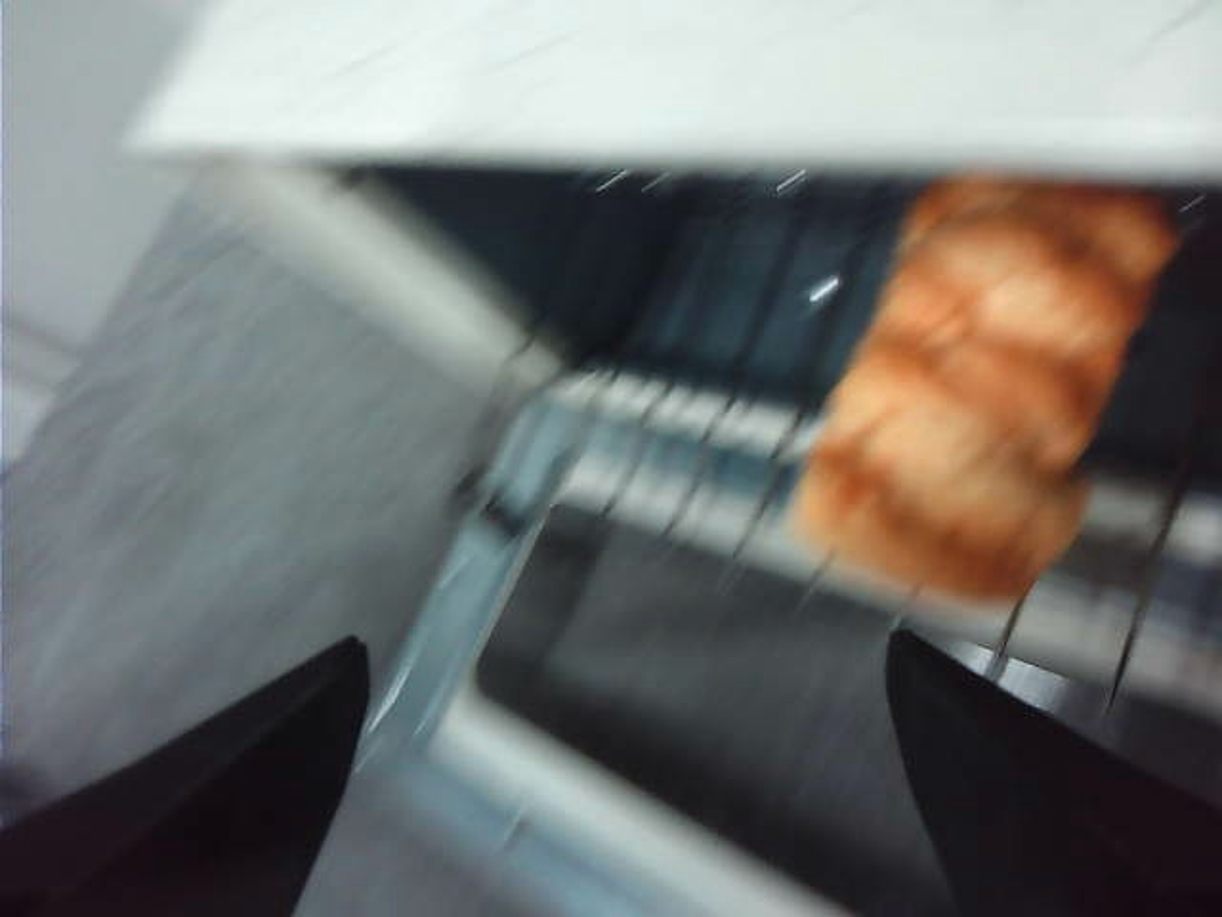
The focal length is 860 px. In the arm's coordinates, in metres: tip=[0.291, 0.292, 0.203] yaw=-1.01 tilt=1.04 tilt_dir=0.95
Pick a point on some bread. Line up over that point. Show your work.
Bread: at (940, 486)
Where the gripper would land: (959, 831)
Offset right in the image ≈ 0.037 m (as if seen from straight overhead; perspective puts the point's pixel left of the landing spot)
Offset up in the image ≈ 0.044 m
Image right, in the arm's axes = (cos(yaw), sin(yaw)) = (cos(-1.01), sin(-1.01)) = (0.532, -0.847)
Image up, in the arm's axes = (-sin(yaw), cos(yaw)) = (0.847, 0.532)
Move = offset right × image right + offset up × image up = 0.037 × (0.532, -0.847) + 0.044 × (0.847, 0.532) = (0.057, -0.008) m
Target = tip + move = (0.291, 0.292) + (0.057, -0.008) = (0.348, 0.284) m
Distance to move = √(0.057² + (-0.008)²) = 0.058 m
Lined up before the move (within 0.02 m)? 0.058 ≥ 0.02, so no
